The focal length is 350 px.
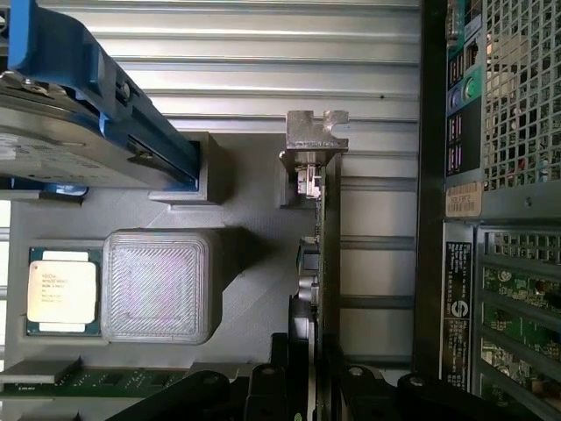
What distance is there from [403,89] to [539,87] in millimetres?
103

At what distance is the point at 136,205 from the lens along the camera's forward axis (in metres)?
0.223

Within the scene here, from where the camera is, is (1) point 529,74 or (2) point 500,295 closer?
(1) point 529,74

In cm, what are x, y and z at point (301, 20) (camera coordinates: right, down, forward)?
(1.4, -13.1, 23.2)

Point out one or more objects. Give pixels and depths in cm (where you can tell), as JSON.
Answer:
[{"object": "small square silver chip", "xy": [60, 292], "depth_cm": 20.5}, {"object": "gpu", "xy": [326, 262]}, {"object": "grey plastic holder tray", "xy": [254, 228], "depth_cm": 22.2}]

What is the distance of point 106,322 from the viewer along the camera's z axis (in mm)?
83

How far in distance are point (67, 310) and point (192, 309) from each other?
167 mm

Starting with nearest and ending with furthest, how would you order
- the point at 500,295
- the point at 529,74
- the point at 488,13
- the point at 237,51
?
the point at 529,74
the point at 488,13
the point at 500,295
the point at 237,51

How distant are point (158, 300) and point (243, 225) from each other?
0.463 ft

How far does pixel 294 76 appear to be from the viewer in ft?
0.757

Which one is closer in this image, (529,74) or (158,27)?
(529,74)

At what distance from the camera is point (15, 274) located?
0.220m

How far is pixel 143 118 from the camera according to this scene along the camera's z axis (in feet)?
0.370

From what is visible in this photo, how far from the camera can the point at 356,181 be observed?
8.94 inches

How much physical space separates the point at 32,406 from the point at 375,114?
11.38 inches

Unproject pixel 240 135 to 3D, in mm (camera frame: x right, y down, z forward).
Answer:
(-25, -52, 225)

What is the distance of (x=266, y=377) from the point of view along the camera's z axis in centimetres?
9.8

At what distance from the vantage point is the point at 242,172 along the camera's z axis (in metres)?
0.223
